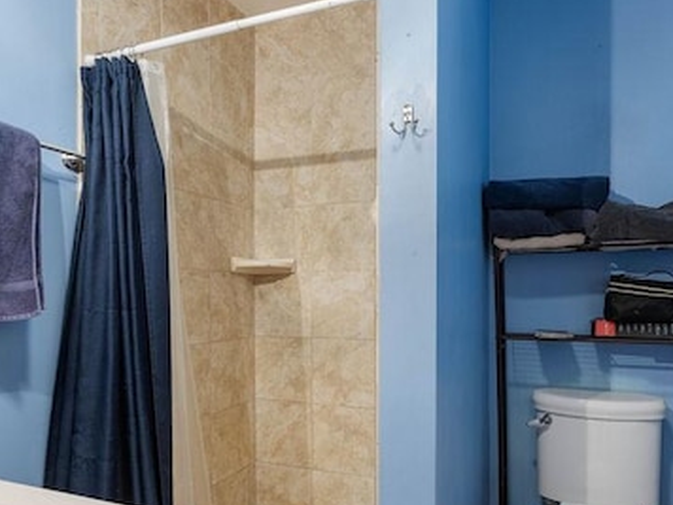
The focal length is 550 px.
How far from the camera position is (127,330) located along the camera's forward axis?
153cm

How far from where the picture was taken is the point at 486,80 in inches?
83.1

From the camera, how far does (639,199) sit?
2.05 metres

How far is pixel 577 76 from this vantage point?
2.15 metres

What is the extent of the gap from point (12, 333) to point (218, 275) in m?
0.98

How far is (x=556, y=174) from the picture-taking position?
2138mm

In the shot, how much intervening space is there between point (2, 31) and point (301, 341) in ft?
5.21

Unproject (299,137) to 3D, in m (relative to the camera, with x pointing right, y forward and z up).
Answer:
(-0.17, 2.53, 0.51)

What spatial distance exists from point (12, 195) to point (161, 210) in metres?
0.40

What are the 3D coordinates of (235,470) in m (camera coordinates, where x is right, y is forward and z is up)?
(-0.45, 2.34, -0.96)

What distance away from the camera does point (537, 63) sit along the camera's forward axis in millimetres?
2209

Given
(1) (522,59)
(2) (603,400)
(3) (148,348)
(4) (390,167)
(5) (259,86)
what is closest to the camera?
(4) (390,167)

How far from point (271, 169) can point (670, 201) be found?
1.57 meters

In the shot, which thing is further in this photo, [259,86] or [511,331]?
[259,86]

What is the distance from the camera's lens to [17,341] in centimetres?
141

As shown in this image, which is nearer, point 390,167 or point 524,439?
point 390,167

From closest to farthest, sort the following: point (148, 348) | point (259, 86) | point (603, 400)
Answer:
point (148, 348) → point (603, 400) → point (259, 86)

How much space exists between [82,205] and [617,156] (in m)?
1.82

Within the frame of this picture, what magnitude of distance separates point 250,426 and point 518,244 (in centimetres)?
142

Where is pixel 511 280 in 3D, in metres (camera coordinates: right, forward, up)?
(0.66, 2.15, -0.11)

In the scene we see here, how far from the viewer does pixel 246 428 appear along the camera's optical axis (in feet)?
8.03

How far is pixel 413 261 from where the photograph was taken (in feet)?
4.05
